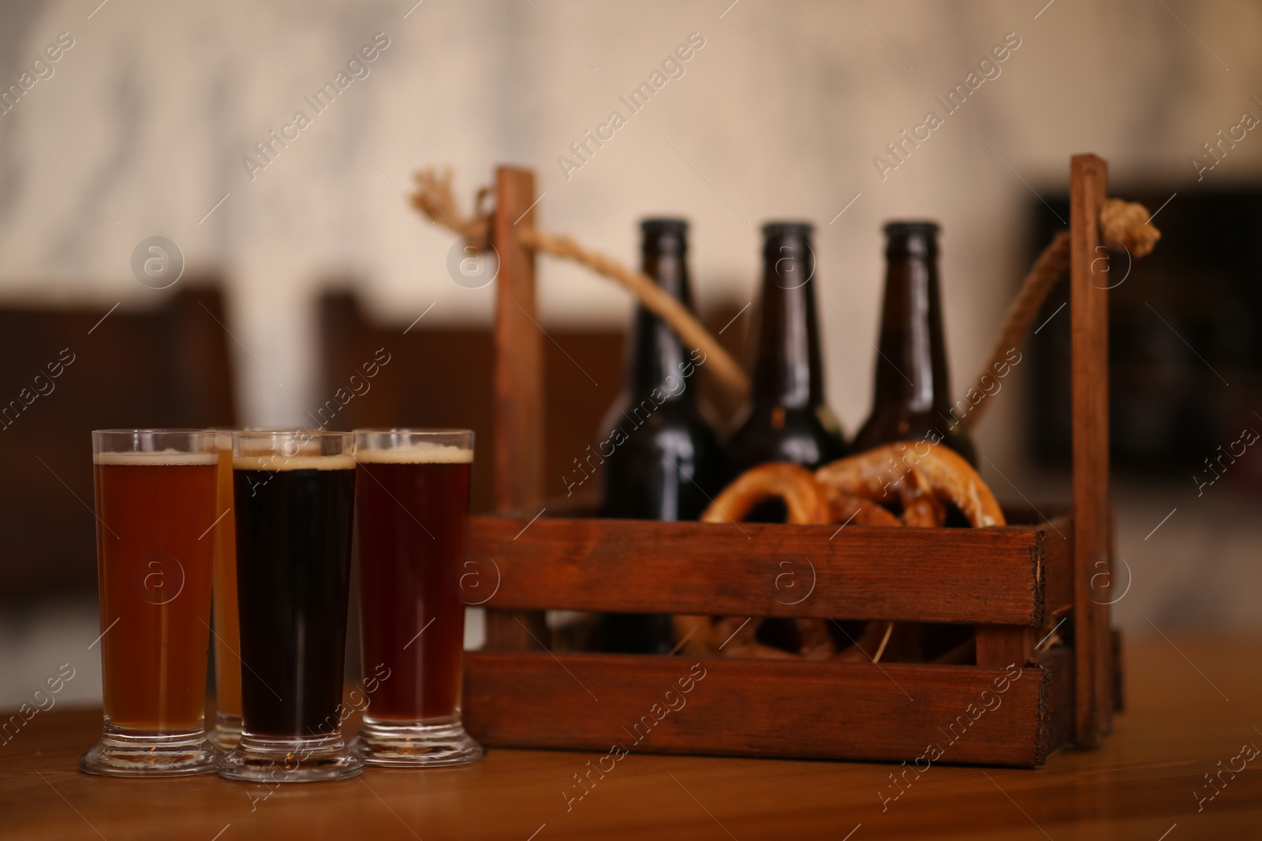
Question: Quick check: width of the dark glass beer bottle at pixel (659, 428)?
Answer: ~58 mm

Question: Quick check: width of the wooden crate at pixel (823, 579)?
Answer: ~302 mm

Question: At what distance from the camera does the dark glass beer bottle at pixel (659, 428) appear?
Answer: ~999 mm

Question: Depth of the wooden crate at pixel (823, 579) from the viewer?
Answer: ~849 mm

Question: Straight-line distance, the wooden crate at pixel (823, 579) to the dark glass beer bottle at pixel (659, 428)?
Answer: ~179 mm

